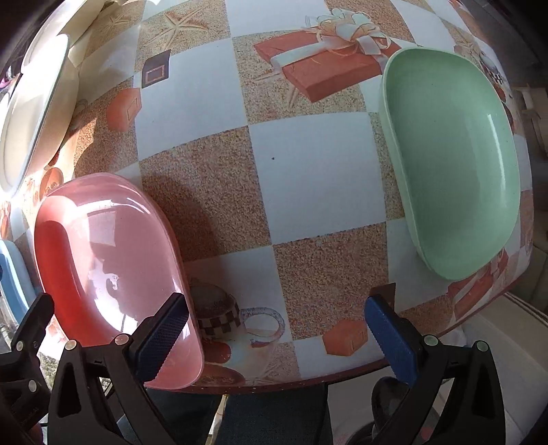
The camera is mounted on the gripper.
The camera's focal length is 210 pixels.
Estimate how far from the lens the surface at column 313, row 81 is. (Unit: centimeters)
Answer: 8.8
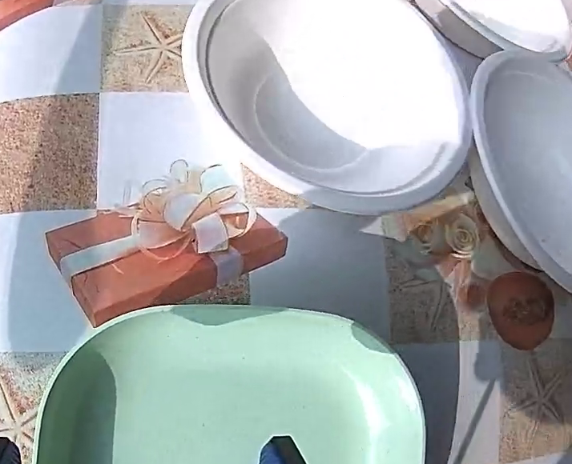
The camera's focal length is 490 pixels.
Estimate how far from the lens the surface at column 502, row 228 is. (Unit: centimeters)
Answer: 24.9
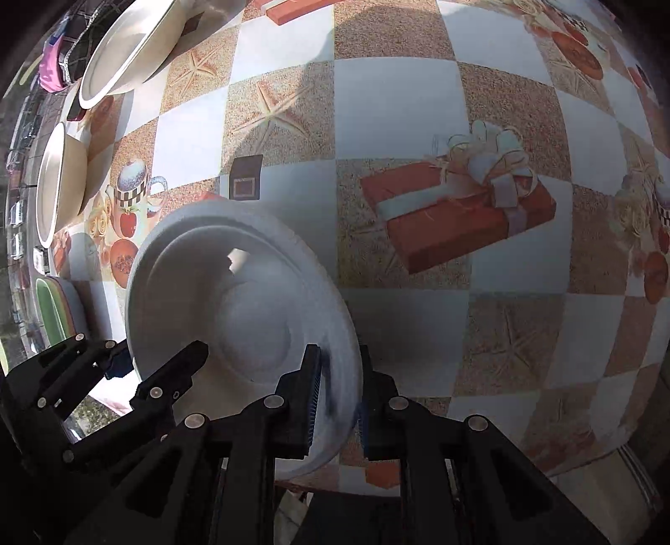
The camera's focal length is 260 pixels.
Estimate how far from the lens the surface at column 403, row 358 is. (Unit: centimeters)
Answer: 16.6
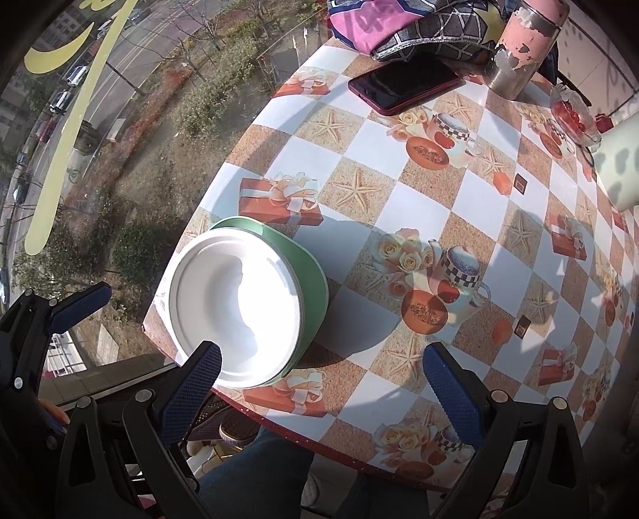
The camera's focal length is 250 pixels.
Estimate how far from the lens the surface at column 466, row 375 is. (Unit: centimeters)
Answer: 7.7
